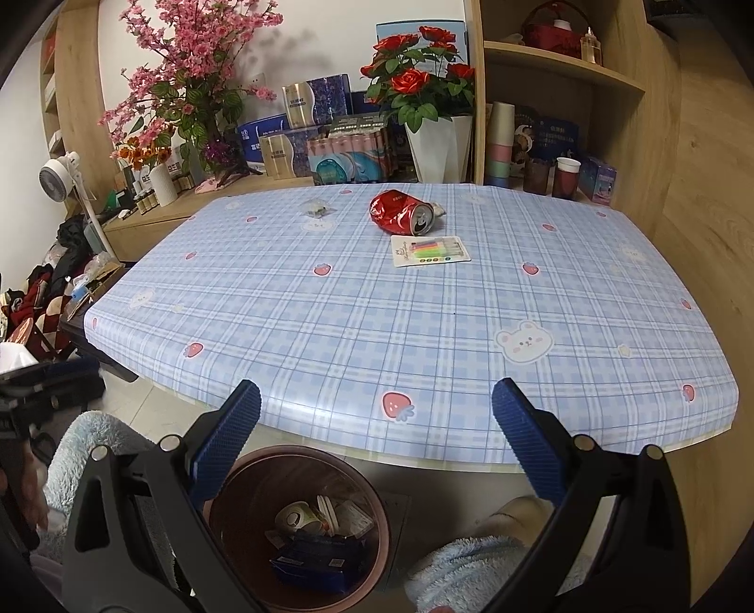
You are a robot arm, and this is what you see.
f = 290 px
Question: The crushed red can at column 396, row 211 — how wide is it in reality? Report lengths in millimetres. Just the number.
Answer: 107

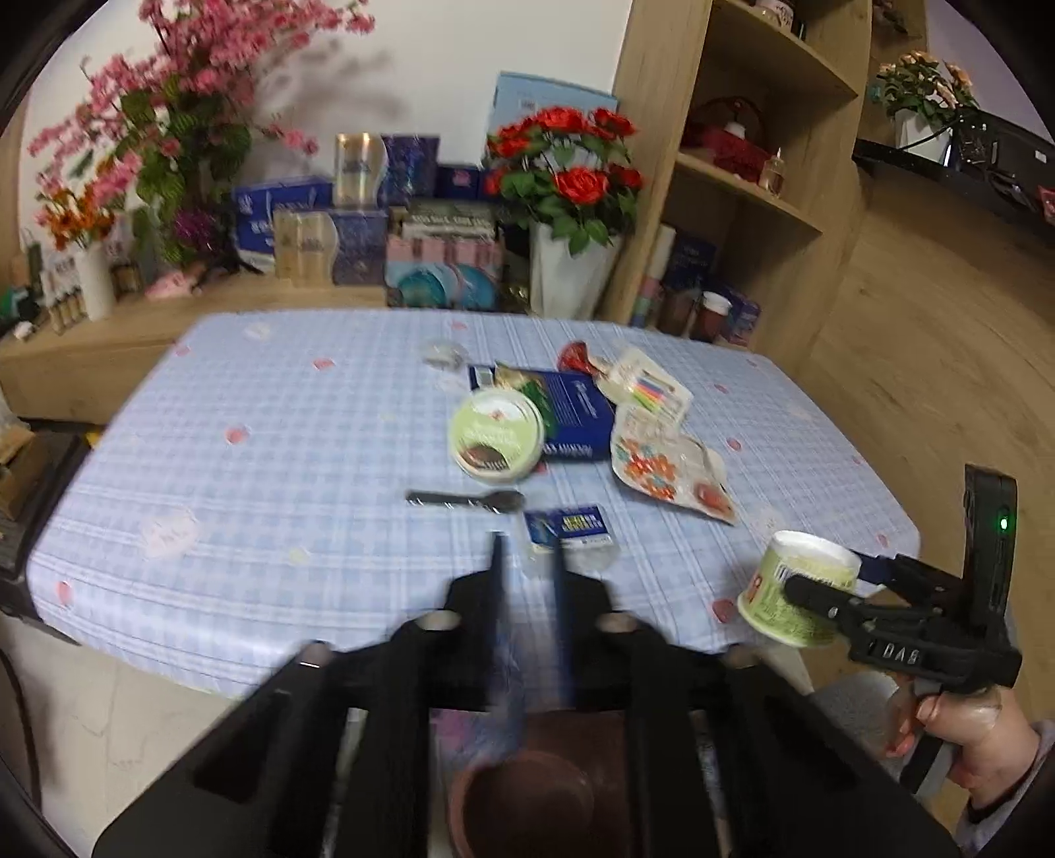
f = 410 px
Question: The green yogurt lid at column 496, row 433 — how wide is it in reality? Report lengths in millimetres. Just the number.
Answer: 86

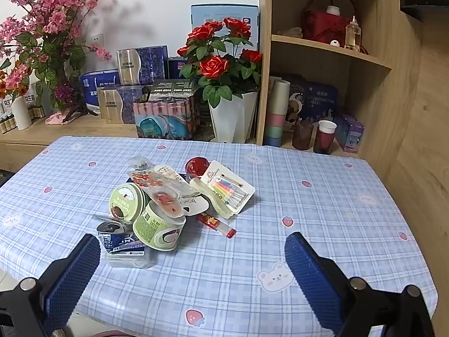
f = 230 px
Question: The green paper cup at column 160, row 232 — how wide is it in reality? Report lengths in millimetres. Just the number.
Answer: 76

